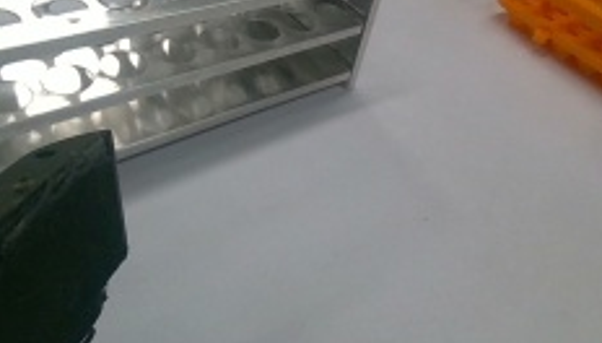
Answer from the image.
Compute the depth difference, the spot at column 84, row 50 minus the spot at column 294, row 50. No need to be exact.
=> -0.05 m
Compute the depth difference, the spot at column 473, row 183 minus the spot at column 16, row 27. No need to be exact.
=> 0.10 m
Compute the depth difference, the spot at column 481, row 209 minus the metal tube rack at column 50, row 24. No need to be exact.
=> 0.08 m
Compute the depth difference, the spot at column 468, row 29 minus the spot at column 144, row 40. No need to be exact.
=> 0.18 m
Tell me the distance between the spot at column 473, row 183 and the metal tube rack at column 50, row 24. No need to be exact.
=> 0.21 m
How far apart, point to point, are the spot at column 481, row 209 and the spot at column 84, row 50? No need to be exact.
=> 0.19 m
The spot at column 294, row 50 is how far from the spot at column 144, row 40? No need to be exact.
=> 0.07 m
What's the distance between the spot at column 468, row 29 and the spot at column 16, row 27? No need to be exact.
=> 0.32 m
